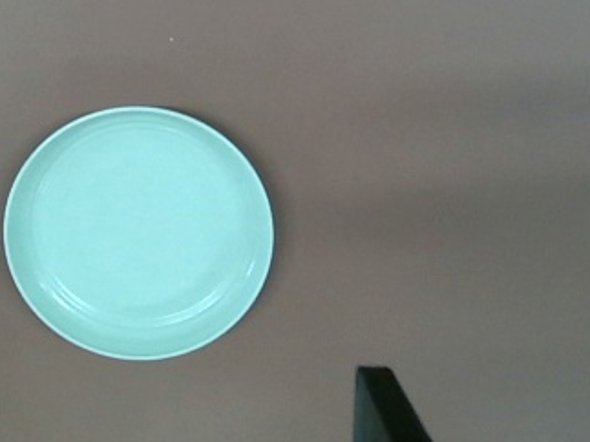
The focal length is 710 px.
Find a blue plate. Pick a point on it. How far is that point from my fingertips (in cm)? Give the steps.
Where the fingertips would meet: at (155, 382), depth ≈ 16.4 cm
Blue plate: at (137, 223), depth ≈ 53.9 cm
Forward = object depth - fingertip depth = 53.9 - 16.4 = 37.5 cm
Right of the fingertips ≈ -3.8 cm
Down from the fingertips ≈ 1.5 cm
Straight-line distance = √(forward² + right² + down²) = √(37.5² + (-3.8)² + 1.5²) = 37.7 cm
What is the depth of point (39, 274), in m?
0.540
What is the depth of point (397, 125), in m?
0.522
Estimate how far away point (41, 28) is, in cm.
51.1
